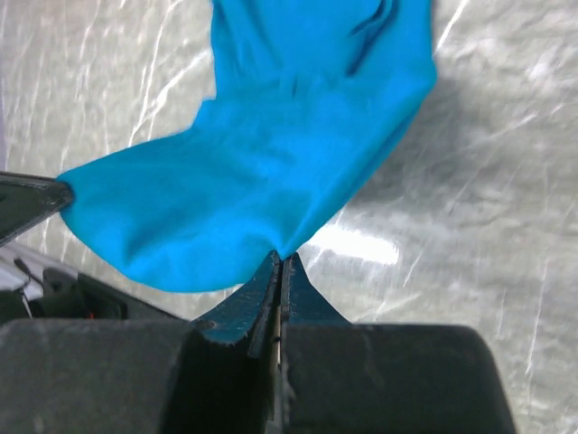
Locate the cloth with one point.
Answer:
[261, 171]

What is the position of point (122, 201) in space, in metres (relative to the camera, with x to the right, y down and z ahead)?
(-0.111, -0.009, 0.226)

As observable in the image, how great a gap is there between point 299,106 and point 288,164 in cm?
6.5

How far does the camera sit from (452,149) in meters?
0.27

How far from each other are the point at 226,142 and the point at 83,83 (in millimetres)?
298

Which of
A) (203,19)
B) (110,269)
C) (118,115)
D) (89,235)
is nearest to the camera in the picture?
(89,235)

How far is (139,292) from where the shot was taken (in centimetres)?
47.2

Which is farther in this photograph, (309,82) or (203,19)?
(203,19)

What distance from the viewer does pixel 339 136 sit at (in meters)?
0.26

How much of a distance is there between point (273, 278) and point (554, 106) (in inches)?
9.39

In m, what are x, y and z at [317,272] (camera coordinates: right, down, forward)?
(0.020, 0.054, 0.338)

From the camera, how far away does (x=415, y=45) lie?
0.880 feet

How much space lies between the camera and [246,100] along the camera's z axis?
338 millimetres

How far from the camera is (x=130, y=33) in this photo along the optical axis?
424 mm

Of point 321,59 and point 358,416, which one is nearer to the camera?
point 358,416

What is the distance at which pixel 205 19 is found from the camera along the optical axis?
0.37 meters

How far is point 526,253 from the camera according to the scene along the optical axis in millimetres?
253

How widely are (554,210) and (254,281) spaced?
235 mm
